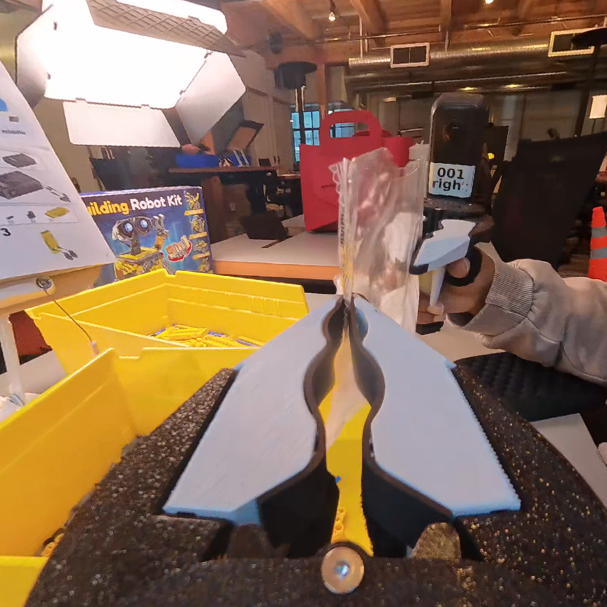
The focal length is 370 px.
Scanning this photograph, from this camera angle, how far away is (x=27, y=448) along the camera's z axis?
11.39 inches

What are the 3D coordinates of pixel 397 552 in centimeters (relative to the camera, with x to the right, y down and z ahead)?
(6.6, 17.0, 22.7)

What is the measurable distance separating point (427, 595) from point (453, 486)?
21 mm

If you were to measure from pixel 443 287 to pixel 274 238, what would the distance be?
0.915m

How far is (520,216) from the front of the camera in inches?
45.47

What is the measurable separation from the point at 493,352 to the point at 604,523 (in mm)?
516

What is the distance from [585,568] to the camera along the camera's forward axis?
0.153ft

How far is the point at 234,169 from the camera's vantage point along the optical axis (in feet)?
11.049

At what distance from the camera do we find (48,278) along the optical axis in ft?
1.286

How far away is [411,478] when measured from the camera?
2.51 inches

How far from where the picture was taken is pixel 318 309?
123mm

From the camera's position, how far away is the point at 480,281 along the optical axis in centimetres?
35.9

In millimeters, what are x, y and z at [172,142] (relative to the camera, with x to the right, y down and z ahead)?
(-237, -302, 784)

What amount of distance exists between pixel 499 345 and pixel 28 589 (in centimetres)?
43.5

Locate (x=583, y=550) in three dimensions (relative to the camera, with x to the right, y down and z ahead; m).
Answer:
(0.045, 0.039, 0.049)

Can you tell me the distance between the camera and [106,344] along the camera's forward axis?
453 millimetres
